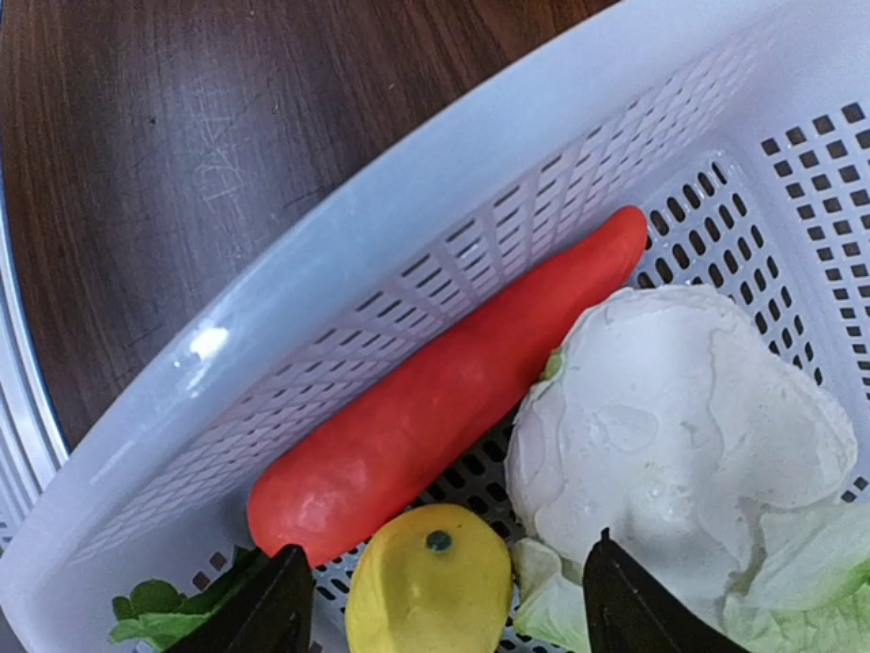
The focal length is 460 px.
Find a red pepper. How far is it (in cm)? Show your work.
Pixel: (373, 456)
Endpoints: (424, 347), (487, 427)
Size in the image = √((487 - 424)² + (427 - 347)²) = 102 px
Real size ≈ 3.2 cm
Depth = focal length · real size / size in the image = 460 · 3.2 / 102 = 14.4 cm
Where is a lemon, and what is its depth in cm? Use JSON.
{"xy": [430, 584], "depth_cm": 11.2}
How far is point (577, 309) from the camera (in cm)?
14.2
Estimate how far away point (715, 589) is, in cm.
8.6
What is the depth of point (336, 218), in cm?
6.3
